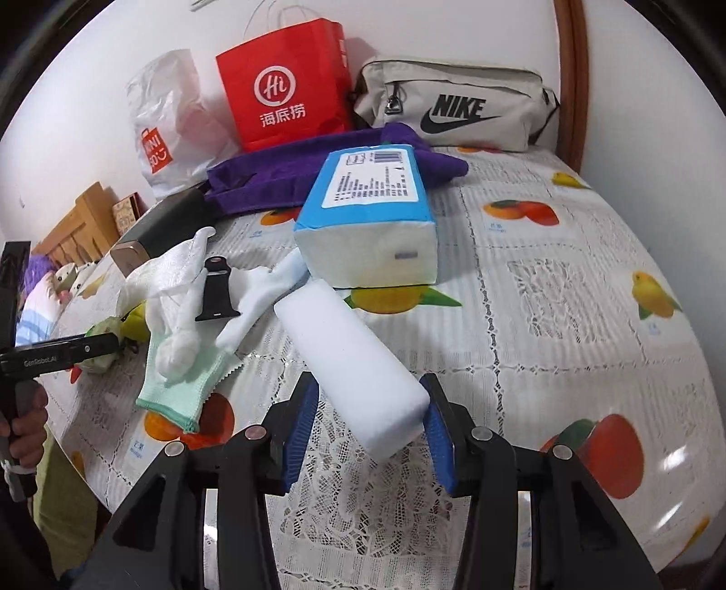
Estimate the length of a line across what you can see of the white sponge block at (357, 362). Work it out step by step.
Real size ~ 3.0 cm
Edges: (321, 388), (383, 344)
Size in the image = sqrt((383 - 321)**2 + (388 - 344)**2) = 76 px
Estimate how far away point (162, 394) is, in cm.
14.6
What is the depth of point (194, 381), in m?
0.150
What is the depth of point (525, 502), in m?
0.096
